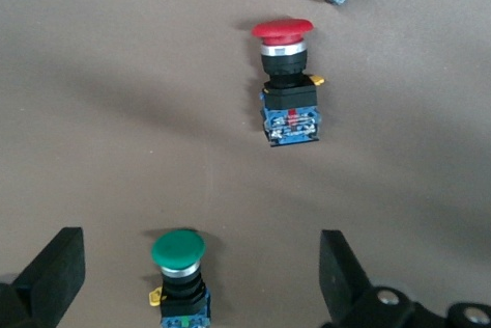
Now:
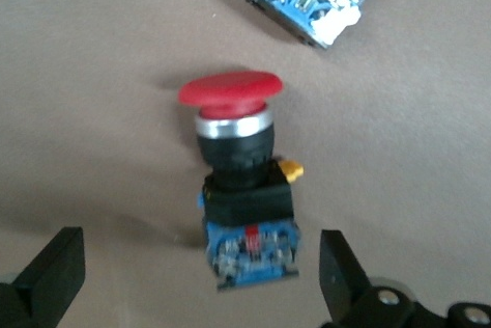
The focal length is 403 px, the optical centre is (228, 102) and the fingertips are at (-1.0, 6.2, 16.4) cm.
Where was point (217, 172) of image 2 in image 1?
[272, 78]
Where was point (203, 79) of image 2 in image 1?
[265, 23]
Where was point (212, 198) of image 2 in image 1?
[269, 92]
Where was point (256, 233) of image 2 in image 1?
[294, 114]
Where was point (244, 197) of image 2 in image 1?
[288, 92]
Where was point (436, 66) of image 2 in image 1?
[414, 18]
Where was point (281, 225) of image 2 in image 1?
[309, 110]
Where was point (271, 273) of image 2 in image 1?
[302, 138]
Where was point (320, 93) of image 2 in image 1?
[337, 34]
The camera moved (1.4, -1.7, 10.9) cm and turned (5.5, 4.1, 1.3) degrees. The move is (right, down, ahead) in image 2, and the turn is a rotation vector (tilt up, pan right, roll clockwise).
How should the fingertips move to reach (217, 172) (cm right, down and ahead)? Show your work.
Same point in image 1: (272, 78)
Lens distortion: small
With the camera's turn undone = (272, 78) rotated by (-5.5, -4.1, -1.3) degrees = (243, 116)
Shift in y = 116 - 172 = -56 px
Pixels from centre = 116 - 102 = 14 px
Depth = (focal length · move down - pixels from centre · move ahead) / shift = (403 · (-1.7) - 14 · 10.9) / (-56) = (-685.1 - 152.6) / (-56) = -837.7 / (-56) = 15.0 cm
Right of the camera = (x - centre x) · depth / focal length = (217 - 228) · 15.0 / 403 = -0.4 cm
Down from the camera = (y - centre y) · depth / focal length = (172 - 102) · 15.0 / 403 = 2.6 cm
Offset = (right, down, depth) - fingertips = (-0.4, 2.6, 15.0) - (-1.0, 6.2, 16.4) = (0.6, -3.6, -1.4) cm
Would closing now pinch that exact spot? no
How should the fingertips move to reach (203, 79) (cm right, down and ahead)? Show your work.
Same point in image 1: (265, 23)
Lens distortion: small
With the camera's turn undone = (265, 23) rotated by (-5.5, -4.1, -1.3) degrees = (234, 62)
Shift in x = 234 - 203 = 31 px
Pixels from centre = 234 - 228 = 6 px
Depth = (focal length · move right - pixels from centre · move ahead) / shift = (403 · 1.4 - 6 · 10.9) / 31 = (564.2 - 65.4) / 31 = 498.8 / 31 = 16.1 cm
Right of the camera = (x - centre x) · depth / focal length = (203 - 228) · 16.1 / 403 = -1.0 cm
Down from the camera = (y - centre y) · depth / focal length = (79 - 102) · 16.1 / 403 = -0.9 cm
Offset = (right, down, depth) - fingertips = (-1.0, -0.9, 16.1) - (-1.0, 6.2, 16.4) = (0.0, -7.1, -0.3) cm
Would closing now pinch that exact spot? no
